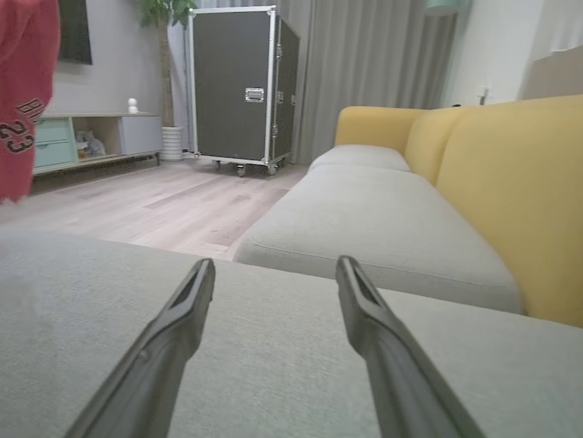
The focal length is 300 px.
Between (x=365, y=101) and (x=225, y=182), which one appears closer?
(x=225, y=182)

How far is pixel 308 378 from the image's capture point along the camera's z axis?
243 mm

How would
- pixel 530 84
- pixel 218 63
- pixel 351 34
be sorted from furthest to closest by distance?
pixel 351 34
pixel 218 63
pixel 530 84

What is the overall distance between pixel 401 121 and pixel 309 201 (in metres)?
2.082

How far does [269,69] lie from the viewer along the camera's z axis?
2455 millimetres

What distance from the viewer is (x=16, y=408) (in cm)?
18.9

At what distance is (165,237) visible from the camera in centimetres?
140.9

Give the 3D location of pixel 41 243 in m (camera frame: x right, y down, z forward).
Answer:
(-0.411, 0.038, 0.458)

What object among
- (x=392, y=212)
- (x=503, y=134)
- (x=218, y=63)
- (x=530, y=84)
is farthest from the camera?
(x=218, y=63)

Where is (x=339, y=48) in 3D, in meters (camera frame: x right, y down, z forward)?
(0.495, -1.790, 3.324)

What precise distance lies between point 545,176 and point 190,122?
3.878m

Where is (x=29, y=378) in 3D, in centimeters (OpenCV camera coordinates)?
(-21.1, 12.8, 21.2)

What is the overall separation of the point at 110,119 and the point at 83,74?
0.424 meters

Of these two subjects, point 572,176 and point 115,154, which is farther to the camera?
point 115,154

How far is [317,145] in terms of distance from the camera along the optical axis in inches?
143.20

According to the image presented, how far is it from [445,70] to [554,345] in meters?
3.526

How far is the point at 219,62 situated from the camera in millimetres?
2508

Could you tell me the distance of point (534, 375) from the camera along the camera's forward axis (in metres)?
0.280

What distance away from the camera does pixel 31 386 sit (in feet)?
0.677

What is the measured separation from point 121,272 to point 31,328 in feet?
0.406

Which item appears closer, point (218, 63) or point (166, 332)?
point (166, 332)

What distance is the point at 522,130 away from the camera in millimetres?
772

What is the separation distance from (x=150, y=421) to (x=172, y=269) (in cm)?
37.8
